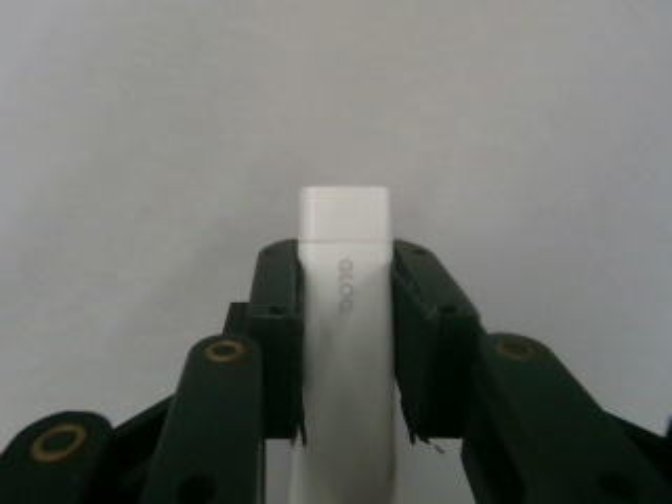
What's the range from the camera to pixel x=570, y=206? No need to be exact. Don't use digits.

fourteen centimetres

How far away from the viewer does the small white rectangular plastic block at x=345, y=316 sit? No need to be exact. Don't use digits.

nine centimetres

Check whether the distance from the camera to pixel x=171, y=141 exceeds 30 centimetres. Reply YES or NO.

NO

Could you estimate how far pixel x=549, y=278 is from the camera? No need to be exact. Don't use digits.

fourteen centimetres

